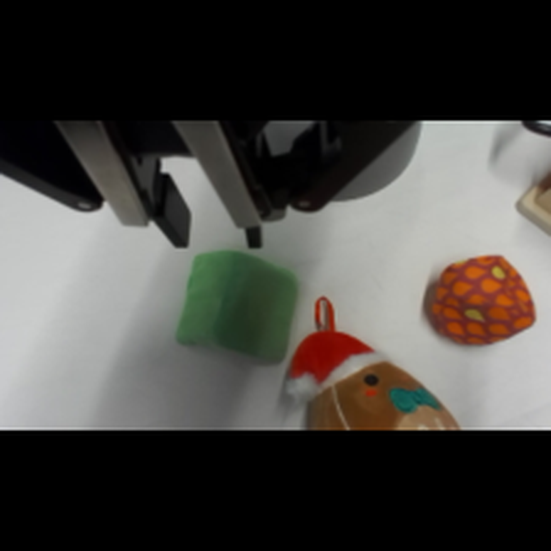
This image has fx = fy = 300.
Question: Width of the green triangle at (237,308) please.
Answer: 0.093 meters

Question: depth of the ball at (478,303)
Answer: 0.213 meters

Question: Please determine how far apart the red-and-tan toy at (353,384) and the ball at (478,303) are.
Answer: 0.110 meters

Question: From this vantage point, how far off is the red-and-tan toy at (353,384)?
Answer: 0.190 meters

